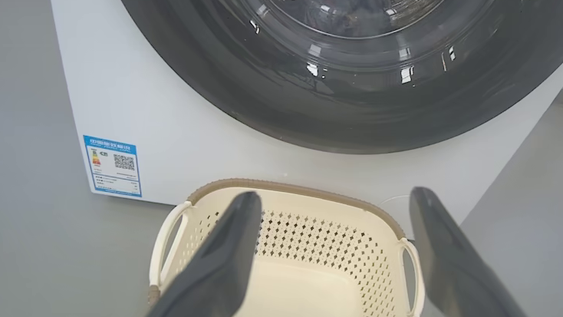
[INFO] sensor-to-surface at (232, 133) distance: 50.0 cm
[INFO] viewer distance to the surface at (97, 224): 59.0 cm
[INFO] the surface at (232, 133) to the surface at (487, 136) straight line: 33.6 cm
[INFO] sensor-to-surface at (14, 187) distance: 61.3 cm
